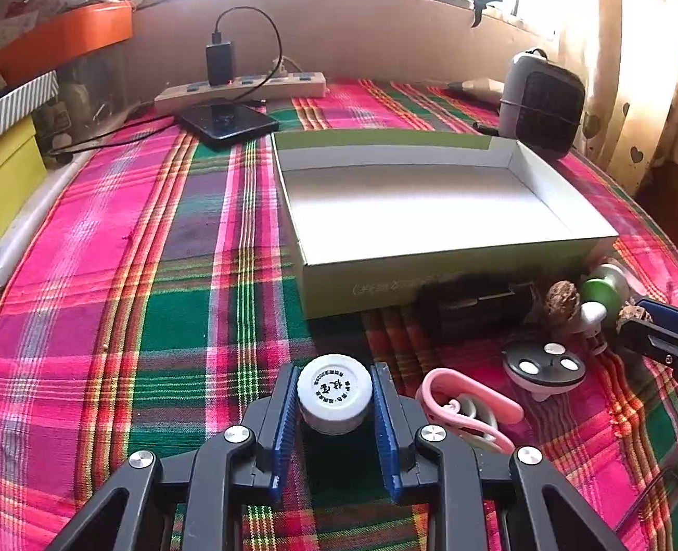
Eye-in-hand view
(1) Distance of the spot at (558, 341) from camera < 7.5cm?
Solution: no
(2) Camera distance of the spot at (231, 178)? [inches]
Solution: ~9.4in
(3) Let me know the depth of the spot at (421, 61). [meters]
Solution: ~0.528m
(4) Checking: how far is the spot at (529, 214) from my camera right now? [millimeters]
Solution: ~238mm
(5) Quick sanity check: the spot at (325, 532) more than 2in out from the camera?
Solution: yes
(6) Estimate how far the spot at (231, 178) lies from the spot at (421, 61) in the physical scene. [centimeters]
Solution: ~52.1cm
